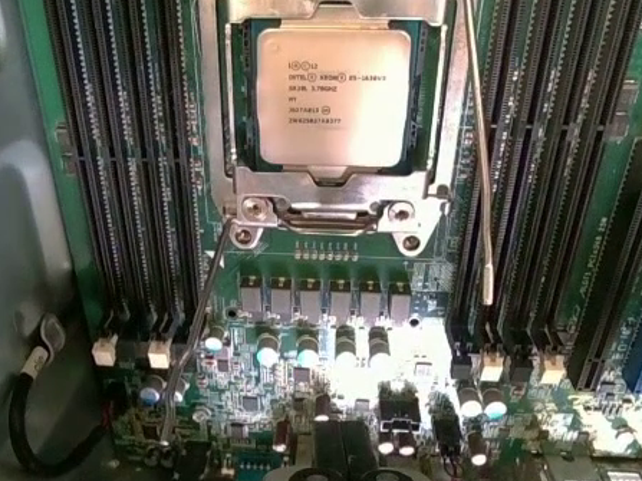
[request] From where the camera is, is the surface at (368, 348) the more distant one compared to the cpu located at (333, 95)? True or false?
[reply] true
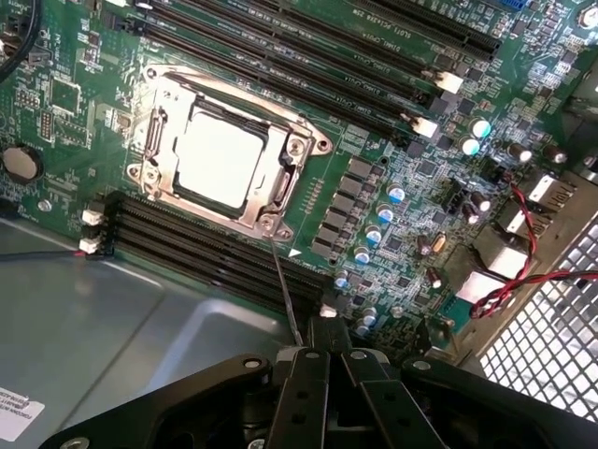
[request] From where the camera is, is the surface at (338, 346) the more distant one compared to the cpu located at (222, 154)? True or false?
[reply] false
